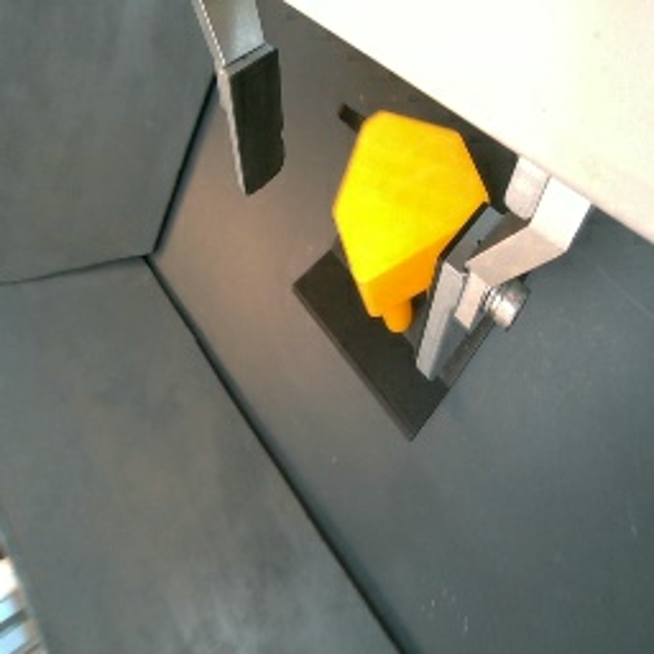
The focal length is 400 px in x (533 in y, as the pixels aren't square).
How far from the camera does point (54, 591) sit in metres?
0.325

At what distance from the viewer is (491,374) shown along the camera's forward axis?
0.876ft

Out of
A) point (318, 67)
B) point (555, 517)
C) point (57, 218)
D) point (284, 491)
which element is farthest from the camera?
point (57, 218)

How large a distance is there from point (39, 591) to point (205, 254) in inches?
10.11

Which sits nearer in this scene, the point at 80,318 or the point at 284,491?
the point at 284,491

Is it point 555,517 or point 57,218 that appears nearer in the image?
point 555,517

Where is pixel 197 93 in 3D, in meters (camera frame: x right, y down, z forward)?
(-0.112, -0.161, 0.364)

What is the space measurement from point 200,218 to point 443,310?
32.6 cm

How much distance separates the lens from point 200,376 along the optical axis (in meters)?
0.388

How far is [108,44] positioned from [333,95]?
20.3 cm

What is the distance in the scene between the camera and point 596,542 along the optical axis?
0.244 metres

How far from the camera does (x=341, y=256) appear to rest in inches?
12.19

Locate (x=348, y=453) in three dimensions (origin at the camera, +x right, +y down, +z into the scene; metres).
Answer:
(0.024, 0.078, 0.329)

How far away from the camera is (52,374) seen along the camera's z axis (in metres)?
0.389

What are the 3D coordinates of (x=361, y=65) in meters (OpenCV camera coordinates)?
(0.031, -0.146, 0.295)

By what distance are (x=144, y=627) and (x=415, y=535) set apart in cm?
22.2

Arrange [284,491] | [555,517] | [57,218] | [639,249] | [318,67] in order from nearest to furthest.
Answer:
[639,249] → [555,517] → [318,67] → [284,491] → [57,218]

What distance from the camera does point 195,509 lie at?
346mm

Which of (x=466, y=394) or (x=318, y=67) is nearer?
(x=466, y=394)

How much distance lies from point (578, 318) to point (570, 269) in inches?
0.89

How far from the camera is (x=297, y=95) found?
1.064 ft

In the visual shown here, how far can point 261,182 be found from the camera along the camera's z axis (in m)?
0.159

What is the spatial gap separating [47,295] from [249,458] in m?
0.260
